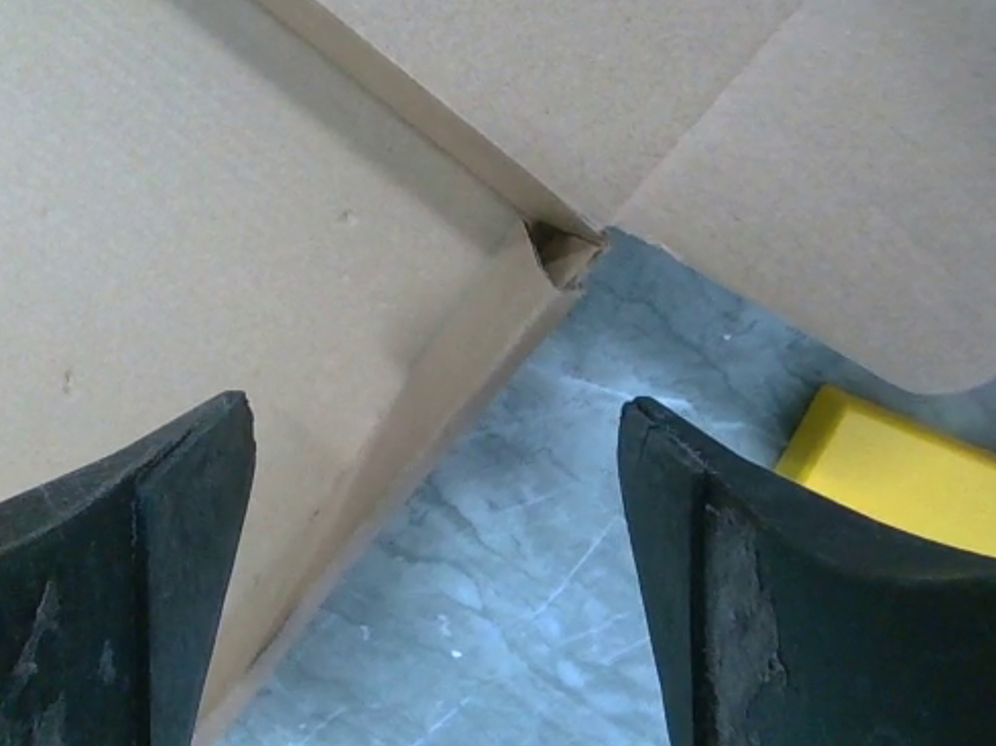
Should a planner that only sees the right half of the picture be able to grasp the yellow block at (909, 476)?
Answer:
yes
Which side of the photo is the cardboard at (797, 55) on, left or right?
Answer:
right
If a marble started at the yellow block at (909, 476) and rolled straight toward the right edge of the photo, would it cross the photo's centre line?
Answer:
no
